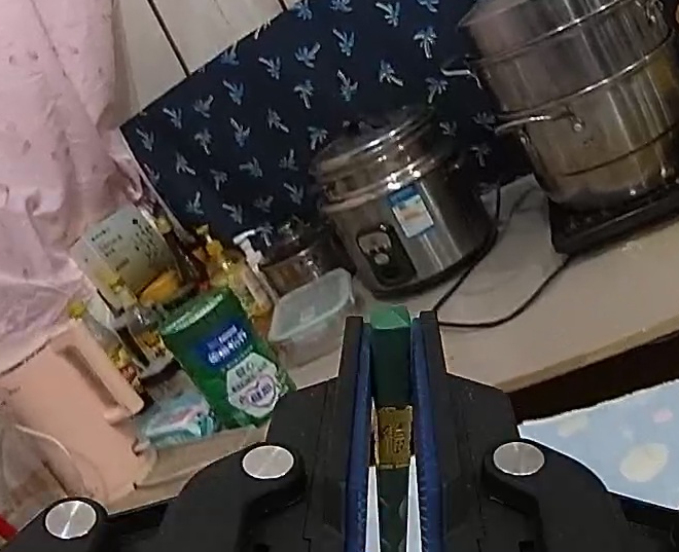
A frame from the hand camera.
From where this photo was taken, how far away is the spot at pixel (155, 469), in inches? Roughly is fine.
It's about 35 in away.
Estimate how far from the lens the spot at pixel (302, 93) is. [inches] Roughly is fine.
I'd estimate 48 in.
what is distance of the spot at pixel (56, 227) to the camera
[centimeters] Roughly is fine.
Approximately 121 cm.
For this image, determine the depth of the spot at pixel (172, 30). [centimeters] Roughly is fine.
I'd say 135 cm.
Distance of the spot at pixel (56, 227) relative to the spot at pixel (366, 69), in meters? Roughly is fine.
Somewhere around 0.70 m.
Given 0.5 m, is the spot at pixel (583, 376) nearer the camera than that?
No
